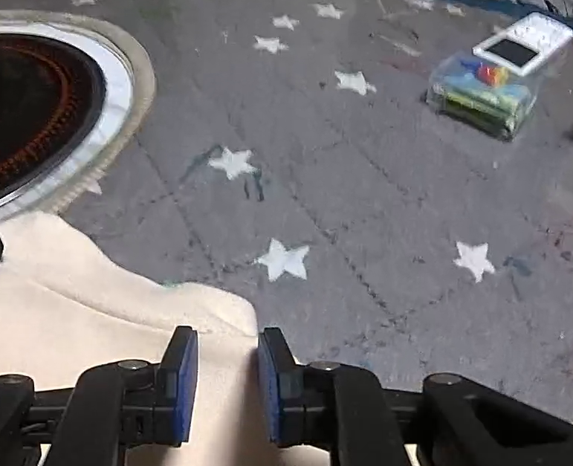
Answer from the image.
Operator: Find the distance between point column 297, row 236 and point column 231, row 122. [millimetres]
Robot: 96 millimetres
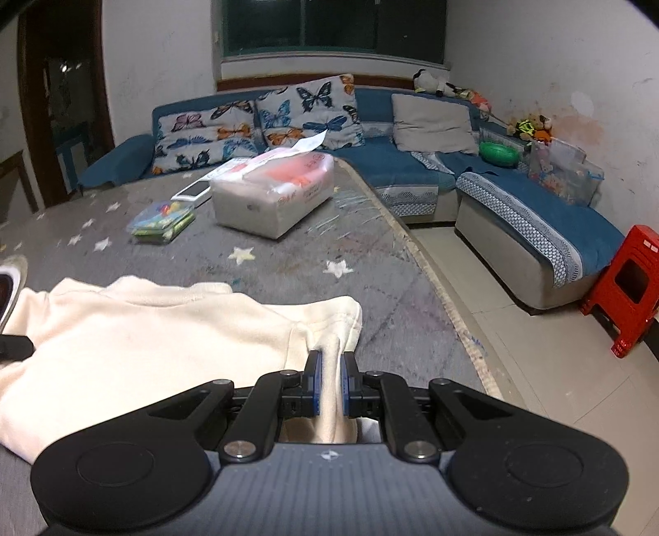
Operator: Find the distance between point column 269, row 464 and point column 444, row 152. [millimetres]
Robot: 2051 millimetres
